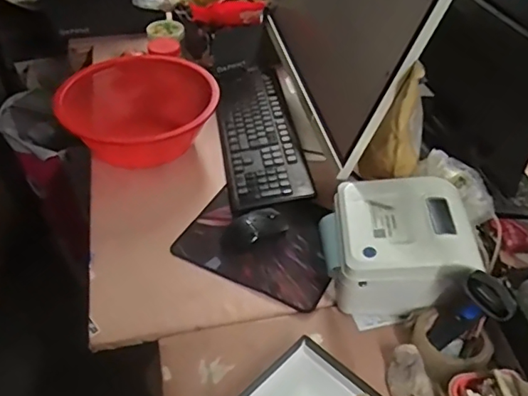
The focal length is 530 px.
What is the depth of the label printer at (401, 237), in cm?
78.2
